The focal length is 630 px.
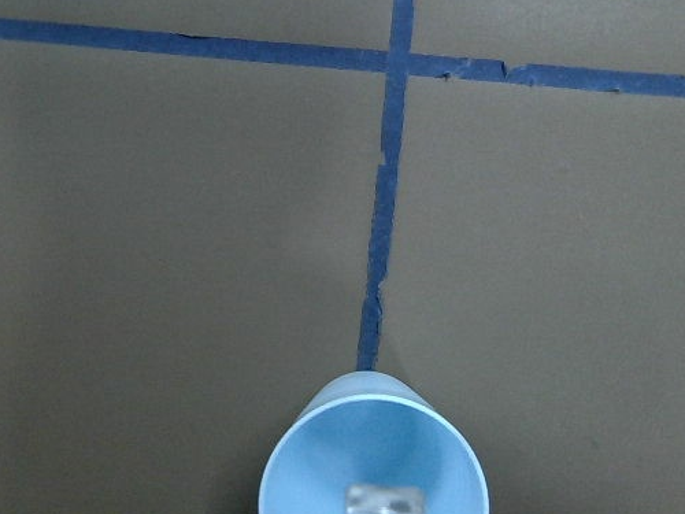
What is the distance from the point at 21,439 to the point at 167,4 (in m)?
0.218

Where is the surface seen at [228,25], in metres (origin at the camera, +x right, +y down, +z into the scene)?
(-0.053, -0.107, 0.290)

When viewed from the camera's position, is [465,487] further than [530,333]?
No

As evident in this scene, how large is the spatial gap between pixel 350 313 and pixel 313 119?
0.091 m

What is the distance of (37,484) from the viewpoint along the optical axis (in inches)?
11.89

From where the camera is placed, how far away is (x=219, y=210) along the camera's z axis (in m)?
0.294

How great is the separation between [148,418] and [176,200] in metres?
0.104

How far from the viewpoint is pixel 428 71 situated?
0.289 metres

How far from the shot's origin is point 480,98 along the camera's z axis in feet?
0.948

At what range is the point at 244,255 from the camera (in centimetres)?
29.5

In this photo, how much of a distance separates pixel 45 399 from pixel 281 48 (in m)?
0.200

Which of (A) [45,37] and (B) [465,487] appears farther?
(A) [45,37]

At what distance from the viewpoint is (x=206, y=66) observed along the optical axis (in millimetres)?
291

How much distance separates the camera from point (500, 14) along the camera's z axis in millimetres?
287

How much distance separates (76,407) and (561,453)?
22.8 centimetres

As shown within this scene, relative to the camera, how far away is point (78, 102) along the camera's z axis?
0.961 ft

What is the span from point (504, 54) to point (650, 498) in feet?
0.700

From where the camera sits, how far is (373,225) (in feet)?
0.961

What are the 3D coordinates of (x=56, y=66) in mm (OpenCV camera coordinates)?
(-134, -89, 292)

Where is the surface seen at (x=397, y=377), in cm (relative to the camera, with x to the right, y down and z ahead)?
(2.6, 5.6, 29.6)

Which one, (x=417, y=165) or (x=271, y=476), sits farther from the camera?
(x=417, y=165)
